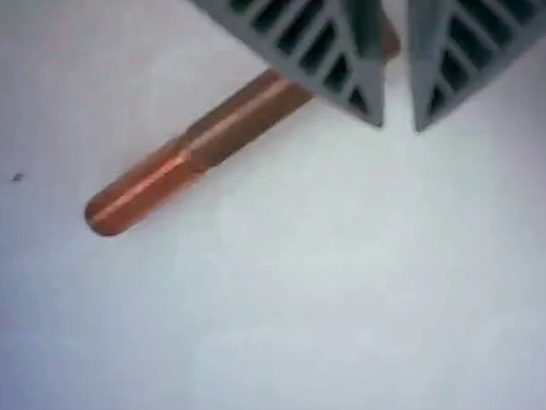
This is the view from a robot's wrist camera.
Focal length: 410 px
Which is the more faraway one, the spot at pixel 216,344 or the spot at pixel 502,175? spot at pixel 502,175
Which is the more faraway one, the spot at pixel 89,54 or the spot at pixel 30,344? spot at pixel 89,54
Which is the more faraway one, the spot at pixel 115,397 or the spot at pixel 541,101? spot at pixel 541,101
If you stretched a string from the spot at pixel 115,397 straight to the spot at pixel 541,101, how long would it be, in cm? 24.1
